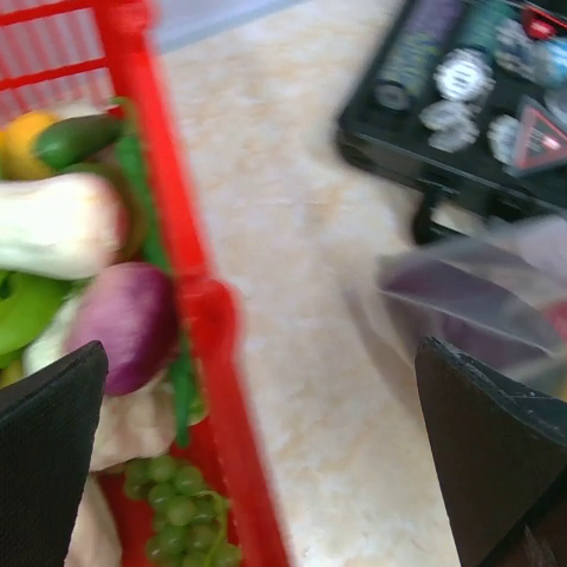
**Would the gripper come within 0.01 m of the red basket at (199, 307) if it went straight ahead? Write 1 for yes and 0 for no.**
0

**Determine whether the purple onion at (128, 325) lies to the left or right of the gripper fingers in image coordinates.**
left

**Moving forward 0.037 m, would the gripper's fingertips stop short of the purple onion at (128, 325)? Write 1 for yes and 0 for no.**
1

